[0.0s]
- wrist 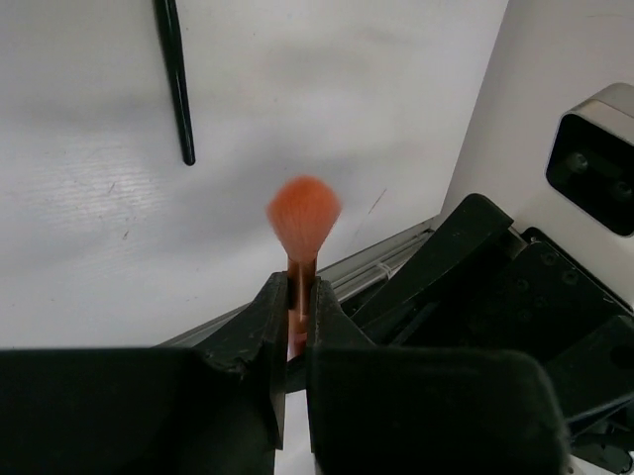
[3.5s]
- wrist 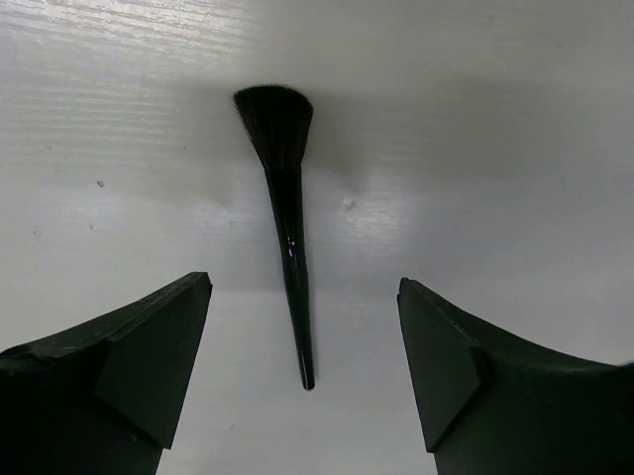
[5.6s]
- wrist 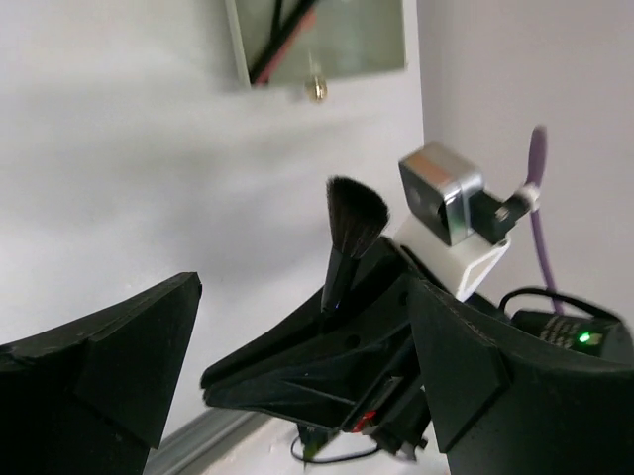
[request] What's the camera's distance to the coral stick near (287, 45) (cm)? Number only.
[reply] 38.4
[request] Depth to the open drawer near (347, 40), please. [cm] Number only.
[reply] 43.1
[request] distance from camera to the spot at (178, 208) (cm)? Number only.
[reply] 37.0
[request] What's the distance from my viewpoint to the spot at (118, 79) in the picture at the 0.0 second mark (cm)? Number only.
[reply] 21.4
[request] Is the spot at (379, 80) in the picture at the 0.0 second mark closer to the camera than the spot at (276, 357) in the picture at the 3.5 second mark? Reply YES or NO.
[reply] NO.
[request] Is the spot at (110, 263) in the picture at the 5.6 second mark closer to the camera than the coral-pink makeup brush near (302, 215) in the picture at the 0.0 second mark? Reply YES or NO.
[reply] NO.
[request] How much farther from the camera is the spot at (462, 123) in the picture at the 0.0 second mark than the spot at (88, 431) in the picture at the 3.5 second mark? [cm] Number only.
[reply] 52.0
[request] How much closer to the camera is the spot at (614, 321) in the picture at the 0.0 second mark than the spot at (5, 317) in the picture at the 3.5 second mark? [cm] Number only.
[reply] 6.8
